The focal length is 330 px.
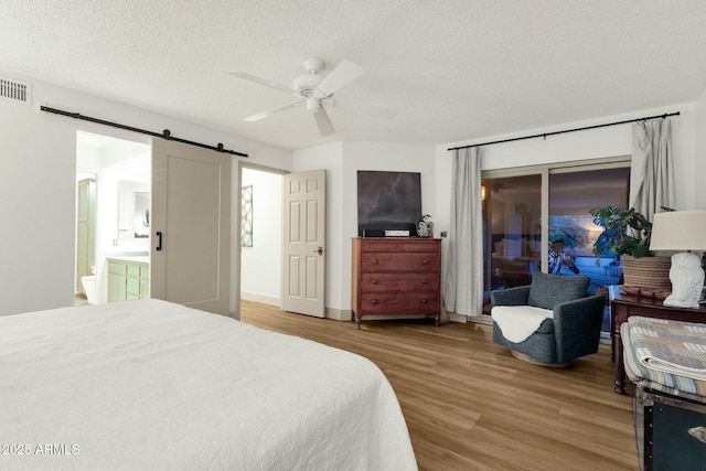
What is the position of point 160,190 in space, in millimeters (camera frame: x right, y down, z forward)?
(-2078, -488, 3609)

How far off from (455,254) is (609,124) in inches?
85.6

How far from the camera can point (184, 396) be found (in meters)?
0.96

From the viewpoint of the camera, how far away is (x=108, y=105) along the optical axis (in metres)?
3.29

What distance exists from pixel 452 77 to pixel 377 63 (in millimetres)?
666

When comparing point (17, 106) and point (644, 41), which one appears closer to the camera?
point (644, 41)

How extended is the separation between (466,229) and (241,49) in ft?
10.7

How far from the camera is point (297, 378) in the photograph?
108cm

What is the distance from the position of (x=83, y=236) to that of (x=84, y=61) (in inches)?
166

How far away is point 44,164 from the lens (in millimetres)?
2916

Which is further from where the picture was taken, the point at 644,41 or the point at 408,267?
the point at 408,267

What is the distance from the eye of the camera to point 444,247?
4629mm

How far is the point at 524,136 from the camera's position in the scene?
13.3ft

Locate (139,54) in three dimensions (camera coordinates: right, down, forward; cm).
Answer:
(-154, -131, 242)

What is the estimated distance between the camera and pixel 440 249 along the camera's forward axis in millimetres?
4277

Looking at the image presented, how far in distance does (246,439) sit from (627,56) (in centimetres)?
324

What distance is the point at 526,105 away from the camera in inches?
130

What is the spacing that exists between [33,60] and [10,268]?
1666 millimetres

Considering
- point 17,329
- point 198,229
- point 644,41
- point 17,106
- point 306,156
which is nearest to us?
point 17,329

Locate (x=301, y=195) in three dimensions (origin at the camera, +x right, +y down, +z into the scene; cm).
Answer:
(-76, -59, 493)

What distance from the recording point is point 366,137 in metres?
4.47

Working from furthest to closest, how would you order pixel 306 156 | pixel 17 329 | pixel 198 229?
pixel 306 156 → pixel 198 229 → pixel 17 329
